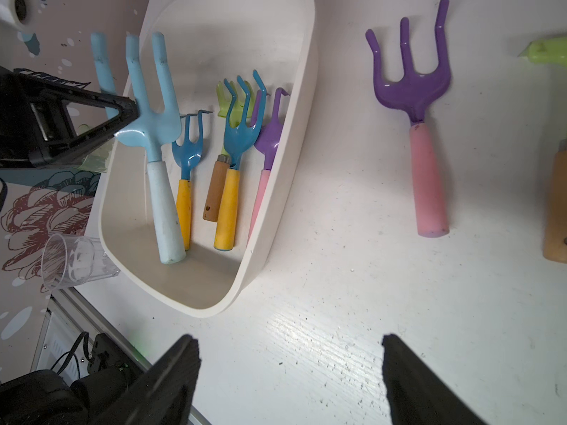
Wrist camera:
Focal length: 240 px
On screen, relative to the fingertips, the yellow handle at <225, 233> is higher.
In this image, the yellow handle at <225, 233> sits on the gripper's left.
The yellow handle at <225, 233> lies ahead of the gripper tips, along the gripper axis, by 20 cm.
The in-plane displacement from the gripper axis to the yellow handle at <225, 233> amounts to 8 cm to the left and 7 cm down.
